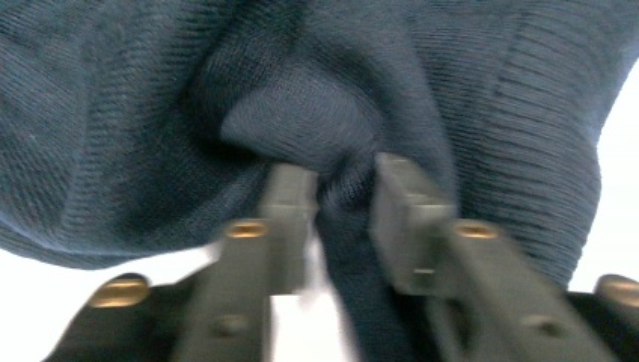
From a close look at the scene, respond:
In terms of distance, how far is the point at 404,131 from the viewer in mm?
98

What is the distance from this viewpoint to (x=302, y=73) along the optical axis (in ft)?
0.331

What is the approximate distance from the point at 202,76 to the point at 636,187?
18.1cm

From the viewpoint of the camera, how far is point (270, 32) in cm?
10.1

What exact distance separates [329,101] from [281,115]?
1.5 centimetres

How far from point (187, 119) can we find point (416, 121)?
2.81 inches

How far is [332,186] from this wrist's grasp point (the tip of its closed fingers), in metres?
0.014

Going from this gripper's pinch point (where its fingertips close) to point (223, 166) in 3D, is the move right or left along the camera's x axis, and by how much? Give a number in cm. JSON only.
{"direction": "left", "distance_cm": 4.1}

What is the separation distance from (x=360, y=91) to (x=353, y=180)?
0.028 metres

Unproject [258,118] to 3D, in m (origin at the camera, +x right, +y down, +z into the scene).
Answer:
(-0.018, -0.019, 0.098)

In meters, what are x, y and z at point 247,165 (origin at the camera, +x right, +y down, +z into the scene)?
(-0.023, -0.005, 0.105)

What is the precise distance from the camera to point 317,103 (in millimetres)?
98

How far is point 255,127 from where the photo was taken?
0.320 feet

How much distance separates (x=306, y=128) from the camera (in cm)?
9.6

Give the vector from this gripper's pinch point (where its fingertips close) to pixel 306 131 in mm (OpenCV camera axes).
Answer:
(-14, -16, -16)

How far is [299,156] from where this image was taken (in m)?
0.096

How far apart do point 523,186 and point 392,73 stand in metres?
0.050

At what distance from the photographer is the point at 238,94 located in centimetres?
10.2

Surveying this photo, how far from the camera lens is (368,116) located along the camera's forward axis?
10.0cm

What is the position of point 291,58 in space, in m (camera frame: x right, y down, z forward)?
(-0.009, -0.038, 0.102)
